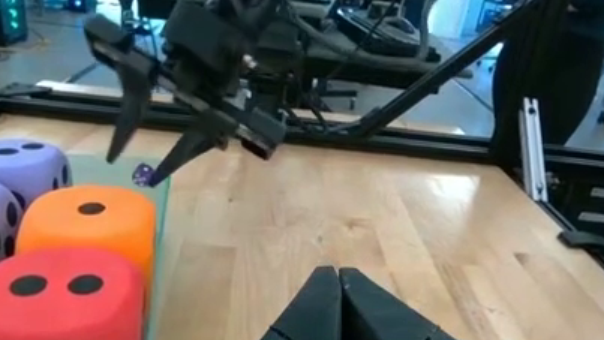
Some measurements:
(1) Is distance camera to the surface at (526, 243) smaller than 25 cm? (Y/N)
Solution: N.
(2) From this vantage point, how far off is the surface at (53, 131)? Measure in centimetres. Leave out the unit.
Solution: 62.4
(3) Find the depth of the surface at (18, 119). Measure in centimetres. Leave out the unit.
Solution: 64.5
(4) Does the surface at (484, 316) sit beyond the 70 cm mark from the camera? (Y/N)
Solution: N.
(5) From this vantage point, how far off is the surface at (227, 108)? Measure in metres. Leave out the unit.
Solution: 0.406
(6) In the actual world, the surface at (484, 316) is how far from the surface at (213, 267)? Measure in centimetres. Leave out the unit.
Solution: 22.6
